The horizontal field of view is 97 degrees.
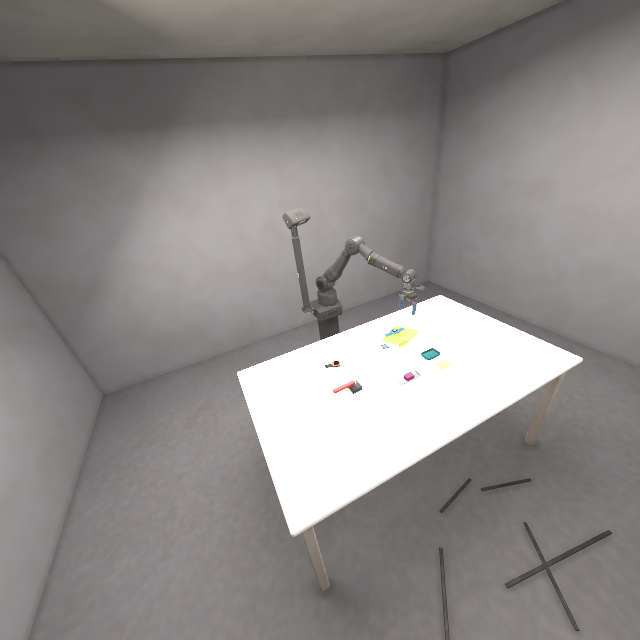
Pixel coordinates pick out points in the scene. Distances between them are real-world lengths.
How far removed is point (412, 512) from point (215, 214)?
280.6 cm

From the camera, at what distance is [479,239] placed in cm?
327.4

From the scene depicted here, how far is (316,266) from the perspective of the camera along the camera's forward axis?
3.330 m

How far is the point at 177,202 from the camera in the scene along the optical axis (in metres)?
2.467

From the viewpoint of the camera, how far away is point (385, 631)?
124.8cm

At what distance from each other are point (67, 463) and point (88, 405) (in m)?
0.648

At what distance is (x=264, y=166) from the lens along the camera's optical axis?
8.675ft

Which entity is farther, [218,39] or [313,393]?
[218,39]

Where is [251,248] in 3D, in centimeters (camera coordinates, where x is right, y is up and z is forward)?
(-71.6, 74.7, 291.2)

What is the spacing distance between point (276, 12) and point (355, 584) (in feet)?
10.429

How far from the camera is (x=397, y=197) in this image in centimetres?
341.3

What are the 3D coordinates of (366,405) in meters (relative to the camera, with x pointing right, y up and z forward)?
(0.234, -0.431, 1.403)

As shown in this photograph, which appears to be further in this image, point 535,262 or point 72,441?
point 535,262

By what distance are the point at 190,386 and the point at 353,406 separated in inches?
81.79

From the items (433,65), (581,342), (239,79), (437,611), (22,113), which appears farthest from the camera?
(433,65)

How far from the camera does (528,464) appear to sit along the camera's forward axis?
1.784 m

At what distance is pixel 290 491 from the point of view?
1.088 meters

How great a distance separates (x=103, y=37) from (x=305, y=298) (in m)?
1.957

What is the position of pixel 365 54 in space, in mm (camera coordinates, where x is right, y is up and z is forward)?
(427, 2493, 2616)

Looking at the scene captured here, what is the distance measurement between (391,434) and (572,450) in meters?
1.494

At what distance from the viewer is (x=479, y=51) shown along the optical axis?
265.5 cm

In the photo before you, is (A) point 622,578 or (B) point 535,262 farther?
(B) point 535,262

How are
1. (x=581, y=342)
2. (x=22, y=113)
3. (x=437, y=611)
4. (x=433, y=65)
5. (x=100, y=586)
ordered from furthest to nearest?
(x=433, y=65) → (x=581, y=342) → (x=22, y=113) → (x=100, y=586) → (x=437, y=611)
